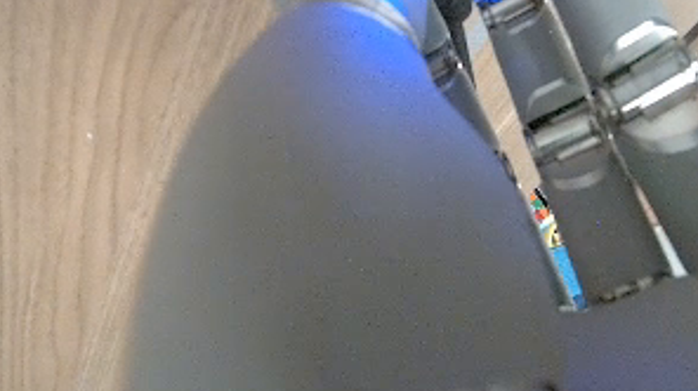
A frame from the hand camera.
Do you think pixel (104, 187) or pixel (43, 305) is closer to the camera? pixel (104, 187)
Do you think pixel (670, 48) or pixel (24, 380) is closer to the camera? pixel (670, 48)
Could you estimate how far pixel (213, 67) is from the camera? 212 millimeters
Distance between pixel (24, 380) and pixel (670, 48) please 373 millimeters
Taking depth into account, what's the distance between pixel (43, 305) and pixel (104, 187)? 88 millimeters
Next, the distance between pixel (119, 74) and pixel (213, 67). 34 millimeters
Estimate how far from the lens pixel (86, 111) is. 202 millimeters
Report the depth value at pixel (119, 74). 196 millimeters
